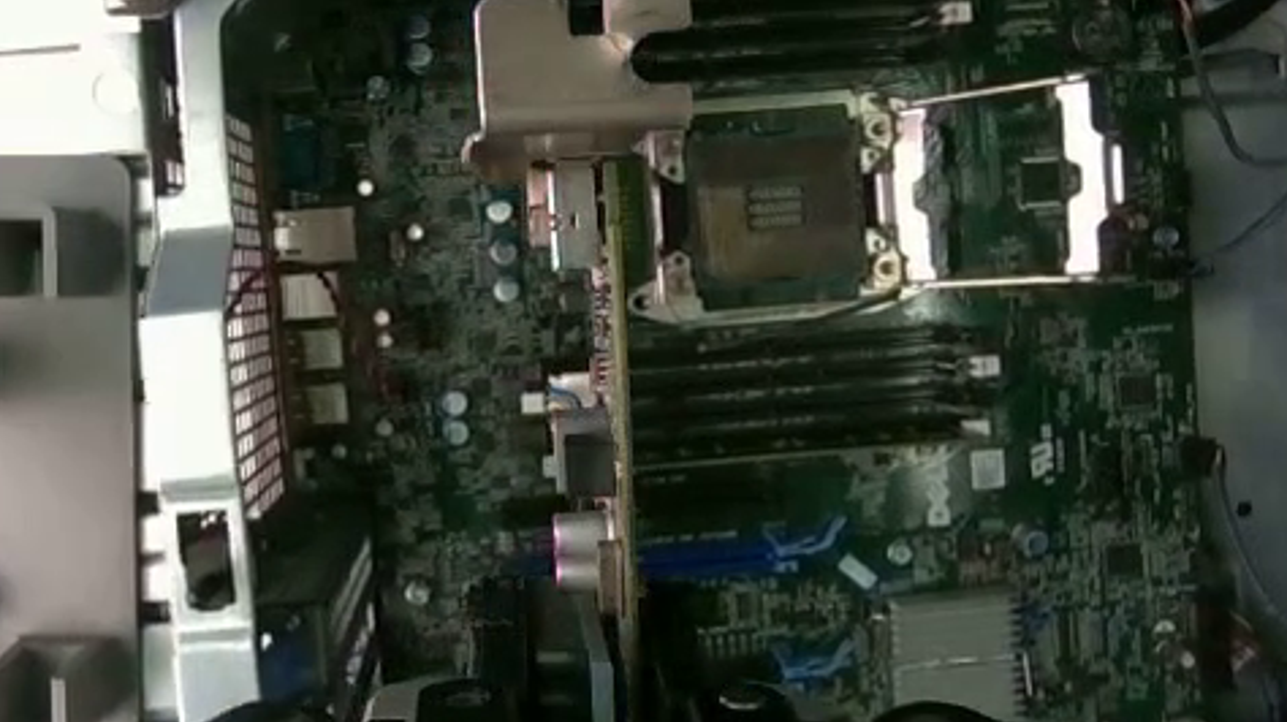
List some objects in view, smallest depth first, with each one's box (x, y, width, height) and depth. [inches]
1. blue plastic part: [258, 630, 60, 73]; 9.8 in
2. blue plastic part: [277, 114, 54, 79]; 13.8 in
3. blue plastic part: [771, 638, 84, 51]; 14.2 in

